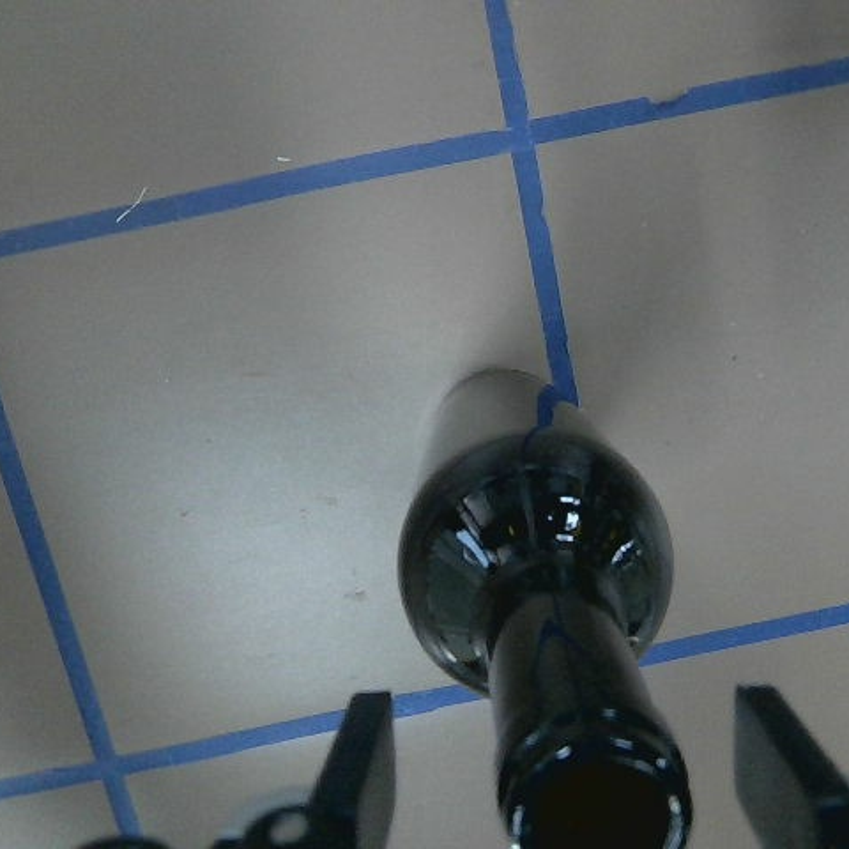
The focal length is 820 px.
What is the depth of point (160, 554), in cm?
36.1
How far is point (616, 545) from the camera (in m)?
0.191
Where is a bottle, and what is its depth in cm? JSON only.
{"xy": [538, 561], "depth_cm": 18.1}
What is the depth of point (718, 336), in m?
0.354
